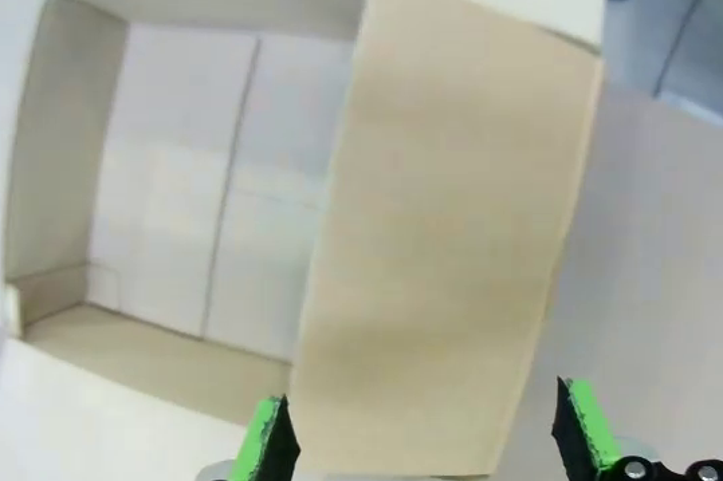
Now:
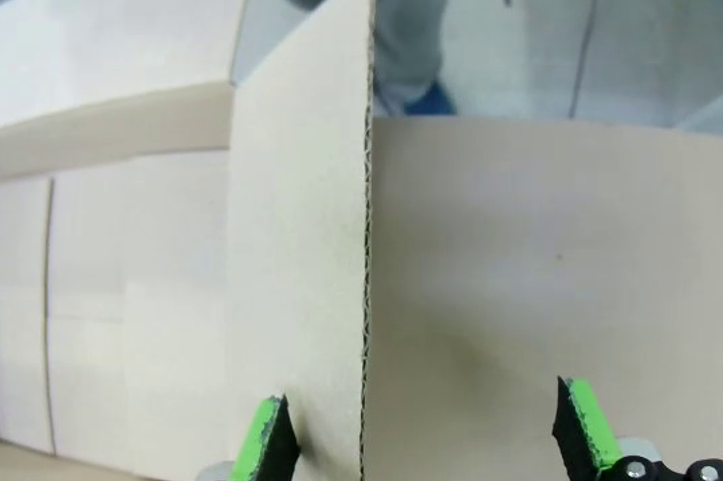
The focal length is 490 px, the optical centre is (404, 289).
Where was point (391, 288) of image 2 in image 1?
[613, 244]
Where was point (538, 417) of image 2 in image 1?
[684, 373]
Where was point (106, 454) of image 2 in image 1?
[276, 345]
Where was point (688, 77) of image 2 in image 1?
out of view
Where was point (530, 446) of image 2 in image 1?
[672, 395]
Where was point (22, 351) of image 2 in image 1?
[179, 222]
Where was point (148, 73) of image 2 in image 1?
out of view
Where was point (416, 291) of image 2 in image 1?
[631, 251]
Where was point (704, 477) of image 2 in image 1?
on the gripper
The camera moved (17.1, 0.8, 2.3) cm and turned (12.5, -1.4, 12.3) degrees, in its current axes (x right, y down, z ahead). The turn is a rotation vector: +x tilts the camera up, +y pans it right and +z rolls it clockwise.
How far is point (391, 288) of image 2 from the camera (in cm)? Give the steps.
Match in image 1: (613, 244)
Lens distortion: too large to triangulate
Depth by eye ≈ 31.9 cm
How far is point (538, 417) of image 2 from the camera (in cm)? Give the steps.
Match in image 1: (684, 373)
Lens distortion: too large to triangulate
Depth by eye ≈ 31.3 cm
